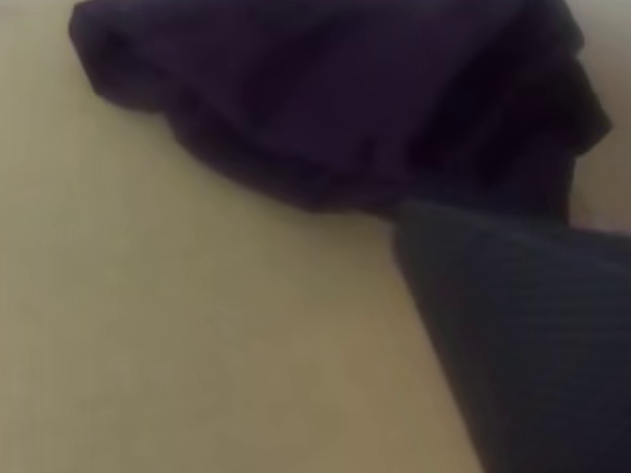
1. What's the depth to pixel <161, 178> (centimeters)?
35.7
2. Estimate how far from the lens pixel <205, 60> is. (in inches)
14.8
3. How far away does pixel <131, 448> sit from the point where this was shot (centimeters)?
24.5
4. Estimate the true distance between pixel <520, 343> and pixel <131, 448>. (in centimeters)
19.1
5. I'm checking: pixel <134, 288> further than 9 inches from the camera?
Yep.
